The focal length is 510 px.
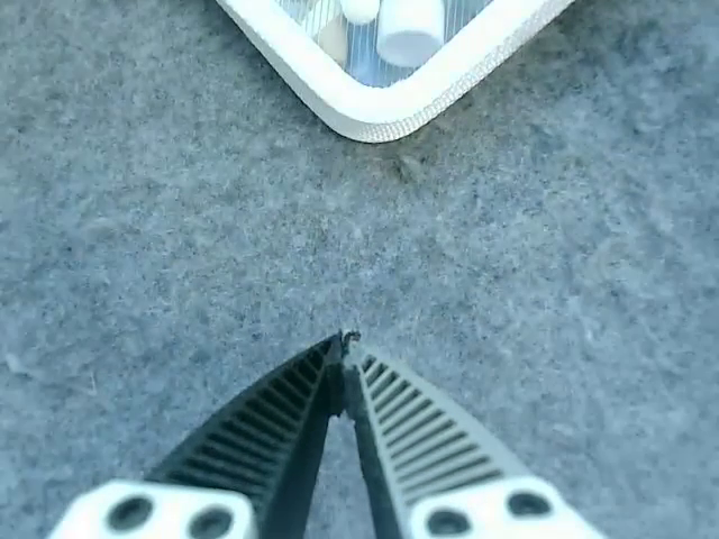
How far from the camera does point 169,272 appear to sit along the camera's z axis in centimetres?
16.0

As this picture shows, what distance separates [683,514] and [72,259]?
191mm

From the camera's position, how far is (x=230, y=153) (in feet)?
0.54

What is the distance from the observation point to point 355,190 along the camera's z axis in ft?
0.51

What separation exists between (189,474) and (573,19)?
162 mm

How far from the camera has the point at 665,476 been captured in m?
0.13

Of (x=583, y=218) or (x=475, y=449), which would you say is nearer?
(x=475, y=449)

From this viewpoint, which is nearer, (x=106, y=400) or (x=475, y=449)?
(x=475, y=449)

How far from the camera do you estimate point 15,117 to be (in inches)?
7.04

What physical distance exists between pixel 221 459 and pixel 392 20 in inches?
5.00

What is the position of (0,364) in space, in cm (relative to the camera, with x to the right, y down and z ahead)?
(-11.5, 3.1, 16.2)

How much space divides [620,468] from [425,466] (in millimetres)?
75

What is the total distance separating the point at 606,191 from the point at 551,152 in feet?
0.06

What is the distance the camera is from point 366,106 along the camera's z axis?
0.472ft

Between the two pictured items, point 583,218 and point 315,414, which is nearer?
point 315,414

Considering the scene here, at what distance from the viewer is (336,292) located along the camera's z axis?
0.497ft

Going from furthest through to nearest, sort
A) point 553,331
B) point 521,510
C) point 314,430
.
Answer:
point 553,331 > point 314,430 > point 521,510

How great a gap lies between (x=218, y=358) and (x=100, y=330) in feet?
0.13

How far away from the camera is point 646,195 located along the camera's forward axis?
5.68 inches

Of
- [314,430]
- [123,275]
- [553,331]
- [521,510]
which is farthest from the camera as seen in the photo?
[123,275]

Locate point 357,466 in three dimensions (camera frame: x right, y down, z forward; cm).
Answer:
(-0.1, 5.5, 14.2)

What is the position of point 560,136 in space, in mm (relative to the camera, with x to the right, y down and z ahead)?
(59, -39, 151)

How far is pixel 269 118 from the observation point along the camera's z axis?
16.5cm
